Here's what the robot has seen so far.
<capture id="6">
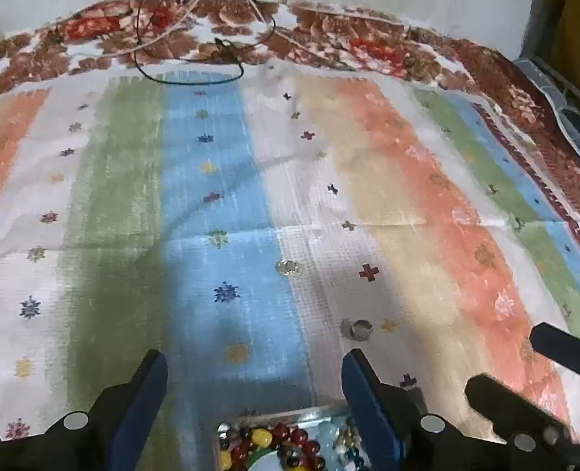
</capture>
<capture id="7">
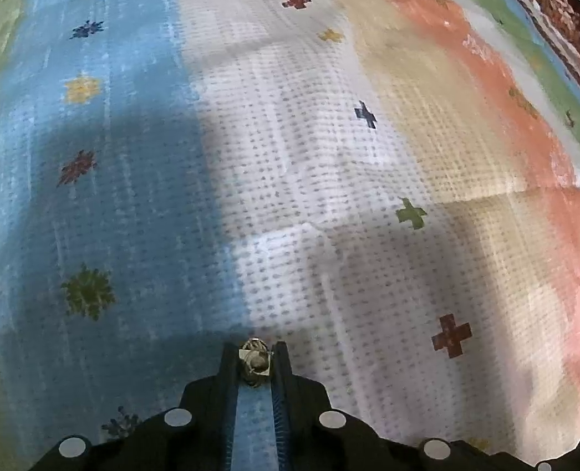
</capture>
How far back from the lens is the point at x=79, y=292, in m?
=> 0.110 meters
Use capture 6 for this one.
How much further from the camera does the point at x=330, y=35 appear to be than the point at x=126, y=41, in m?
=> 0.132 meters
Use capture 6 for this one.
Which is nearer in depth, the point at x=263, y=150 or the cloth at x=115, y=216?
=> The cloth at x=115, y=216
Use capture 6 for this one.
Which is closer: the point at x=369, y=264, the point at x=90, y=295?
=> The point at x=90, y=295
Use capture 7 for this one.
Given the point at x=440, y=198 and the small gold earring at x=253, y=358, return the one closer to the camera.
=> The small gold earring at x=253, y=358
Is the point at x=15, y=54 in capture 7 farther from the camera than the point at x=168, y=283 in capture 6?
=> No
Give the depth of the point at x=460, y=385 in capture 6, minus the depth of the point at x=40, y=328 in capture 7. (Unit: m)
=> 0.171 meters
